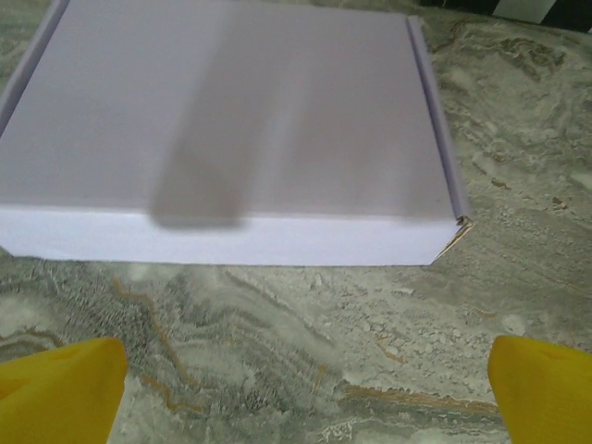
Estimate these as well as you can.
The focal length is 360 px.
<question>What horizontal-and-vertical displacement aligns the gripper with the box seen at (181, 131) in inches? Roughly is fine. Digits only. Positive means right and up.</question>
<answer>[-2, +2]</answer>
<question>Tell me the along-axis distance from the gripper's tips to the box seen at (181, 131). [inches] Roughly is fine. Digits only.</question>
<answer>4</answer>
